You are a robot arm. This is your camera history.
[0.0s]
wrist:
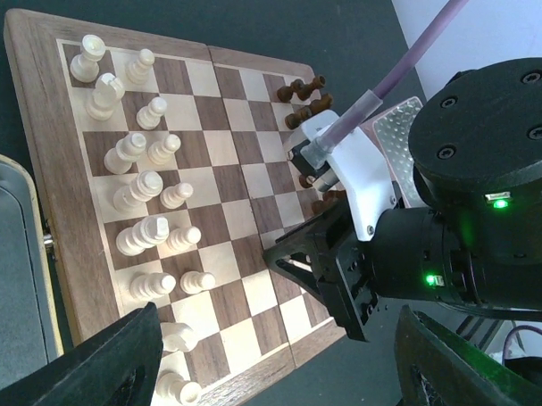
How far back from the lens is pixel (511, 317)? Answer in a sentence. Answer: The depth is 18 cm.
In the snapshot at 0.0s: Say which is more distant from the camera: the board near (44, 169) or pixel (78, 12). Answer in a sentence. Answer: The more distant is pixel (78, 12).
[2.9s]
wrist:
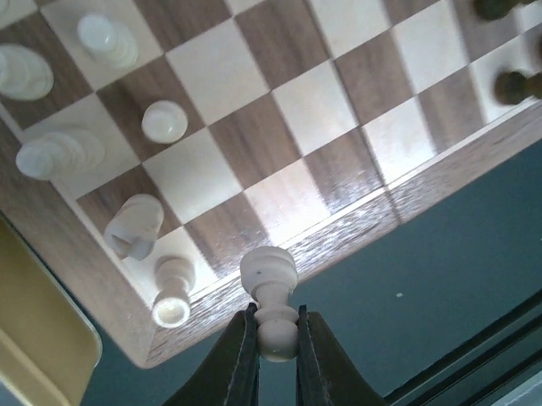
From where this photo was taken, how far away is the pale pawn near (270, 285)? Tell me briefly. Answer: Depth: 10 cm.
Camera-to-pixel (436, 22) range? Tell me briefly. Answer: 15 cm or so.
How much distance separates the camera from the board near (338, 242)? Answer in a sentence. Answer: It's 17 cm away.
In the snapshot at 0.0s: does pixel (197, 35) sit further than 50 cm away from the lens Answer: Nope.
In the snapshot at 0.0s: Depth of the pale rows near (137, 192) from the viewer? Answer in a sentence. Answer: It's about 20 cm away.
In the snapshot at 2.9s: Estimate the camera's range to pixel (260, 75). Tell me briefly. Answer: Somewhere near 14 cm.
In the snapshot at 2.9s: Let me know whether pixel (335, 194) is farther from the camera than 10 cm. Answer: Yep.
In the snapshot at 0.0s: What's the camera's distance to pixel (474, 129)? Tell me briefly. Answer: About 12 cm from the camera.
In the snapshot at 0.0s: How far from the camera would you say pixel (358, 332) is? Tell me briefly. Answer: Roughly 20 cm from the viewpoint.
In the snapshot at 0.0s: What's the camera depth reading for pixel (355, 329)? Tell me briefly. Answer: 20 cm or so.
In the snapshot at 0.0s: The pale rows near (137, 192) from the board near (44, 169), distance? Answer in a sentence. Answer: I get 6 cm.
